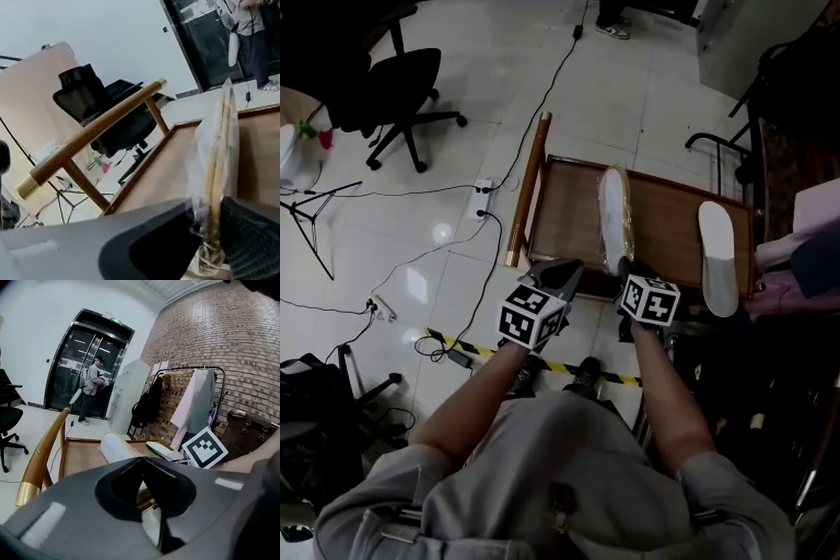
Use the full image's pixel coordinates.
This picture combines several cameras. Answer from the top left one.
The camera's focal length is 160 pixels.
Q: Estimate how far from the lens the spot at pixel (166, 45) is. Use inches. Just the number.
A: 101.4
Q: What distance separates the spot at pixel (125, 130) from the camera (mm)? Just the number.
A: 1440
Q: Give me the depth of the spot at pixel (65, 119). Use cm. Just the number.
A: 241.4
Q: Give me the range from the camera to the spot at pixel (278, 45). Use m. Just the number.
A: 1.477
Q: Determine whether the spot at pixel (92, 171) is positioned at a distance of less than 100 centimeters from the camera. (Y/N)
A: N
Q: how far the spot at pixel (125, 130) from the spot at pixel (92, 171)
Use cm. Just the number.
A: 124.0
